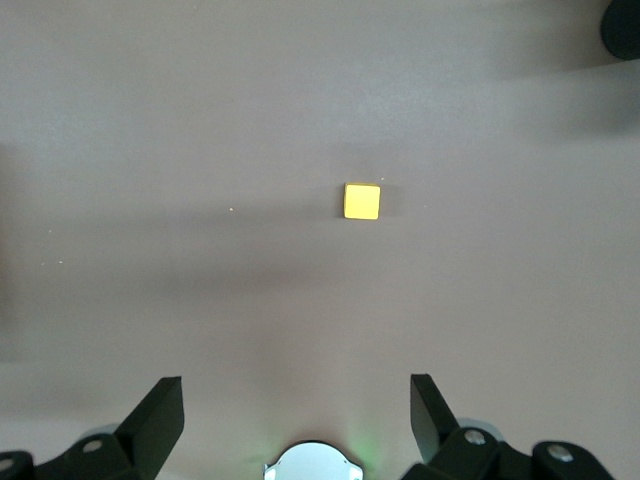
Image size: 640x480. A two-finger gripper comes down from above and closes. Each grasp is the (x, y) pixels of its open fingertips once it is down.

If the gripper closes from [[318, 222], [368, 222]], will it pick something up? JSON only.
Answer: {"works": false, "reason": "slips"}

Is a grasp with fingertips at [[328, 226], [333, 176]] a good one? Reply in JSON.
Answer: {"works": false, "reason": "misses"}

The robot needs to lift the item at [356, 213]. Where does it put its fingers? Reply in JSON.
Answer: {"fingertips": [[337, 198], [383, 200]]}

